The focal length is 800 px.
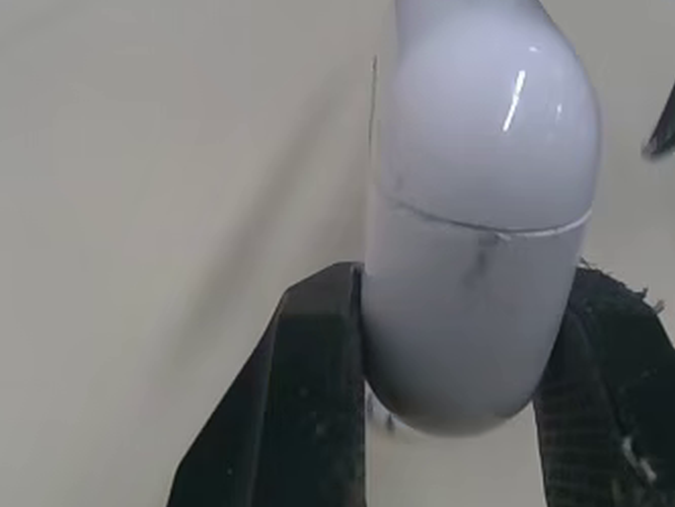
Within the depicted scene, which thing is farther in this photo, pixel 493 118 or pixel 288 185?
pixel 288 185

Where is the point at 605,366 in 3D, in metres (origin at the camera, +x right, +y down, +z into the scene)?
(0.023, 0.010, 0.067)

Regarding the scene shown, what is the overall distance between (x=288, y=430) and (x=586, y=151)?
3.4 cm

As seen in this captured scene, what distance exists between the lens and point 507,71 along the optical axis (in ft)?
0.22

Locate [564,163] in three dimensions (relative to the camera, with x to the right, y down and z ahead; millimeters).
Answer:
(19, -8, 66)

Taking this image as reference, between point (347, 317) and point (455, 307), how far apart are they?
0.038ft

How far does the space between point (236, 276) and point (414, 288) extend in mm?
177

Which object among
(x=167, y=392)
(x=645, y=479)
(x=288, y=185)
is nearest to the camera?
(x=645, y=479)

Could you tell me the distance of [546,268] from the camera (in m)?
0.07

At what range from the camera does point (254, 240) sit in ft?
0.85

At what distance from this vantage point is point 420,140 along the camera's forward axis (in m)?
0.07

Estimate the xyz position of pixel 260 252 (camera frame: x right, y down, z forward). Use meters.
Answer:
(-0.024, -0.001, 0.254)

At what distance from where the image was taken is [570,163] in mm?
66

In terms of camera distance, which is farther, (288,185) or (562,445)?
(288,185)

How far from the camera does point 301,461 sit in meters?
0.06

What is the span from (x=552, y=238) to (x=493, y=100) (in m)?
0.01

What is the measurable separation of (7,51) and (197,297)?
169mm

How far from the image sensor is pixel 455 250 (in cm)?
6.8

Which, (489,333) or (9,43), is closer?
(489,333)

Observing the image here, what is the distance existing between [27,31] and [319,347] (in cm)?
32.7

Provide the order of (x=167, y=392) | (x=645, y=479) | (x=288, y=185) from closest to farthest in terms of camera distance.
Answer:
(x=645, y=479), (x=167, y=392), (x=288, y=185)

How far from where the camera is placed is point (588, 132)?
0.07 m

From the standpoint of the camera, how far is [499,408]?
0.08m
